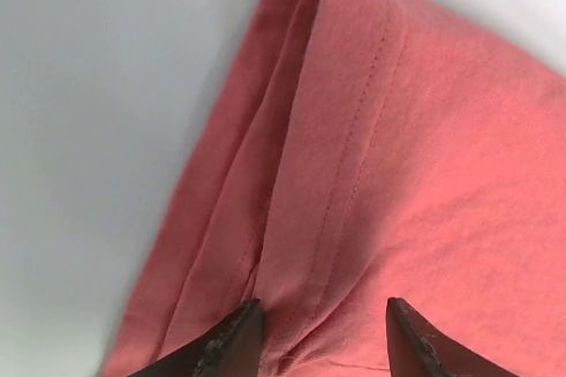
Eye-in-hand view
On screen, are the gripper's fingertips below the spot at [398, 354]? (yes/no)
no
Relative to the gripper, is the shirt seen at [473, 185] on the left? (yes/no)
no
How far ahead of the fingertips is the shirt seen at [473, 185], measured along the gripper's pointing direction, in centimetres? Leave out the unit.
4.1
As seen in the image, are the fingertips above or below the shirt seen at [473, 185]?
below
